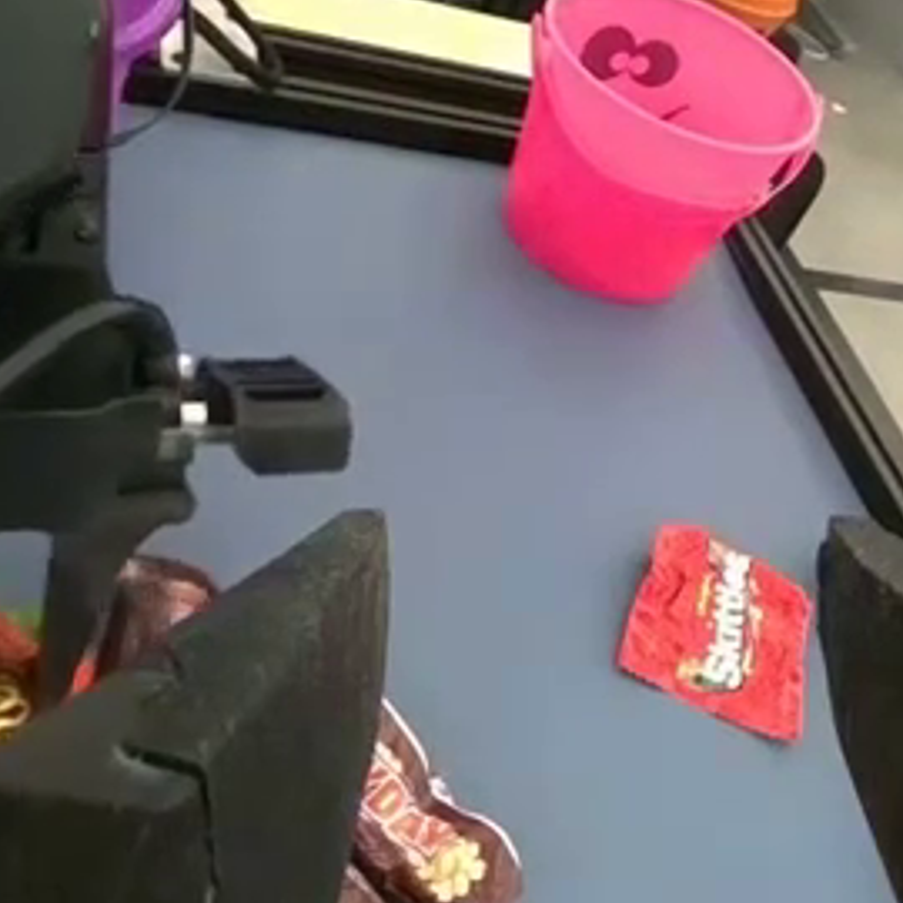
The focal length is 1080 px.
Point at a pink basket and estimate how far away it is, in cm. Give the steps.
Location: (653, 138)
Opposite edges: (523, 124), (801, 166)
Apparent size = sqrt((801 - 523)^2 + (166 - 124)^2) = 281 px
Physical size ≈ 13.4 cm
Distance = focal length * physical size / apparent size = 1080 * 13.4 / 281 = 51.5 cm
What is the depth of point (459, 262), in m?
0.544
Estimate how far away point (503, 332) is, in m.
0.518
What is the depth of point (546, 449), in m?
0.472
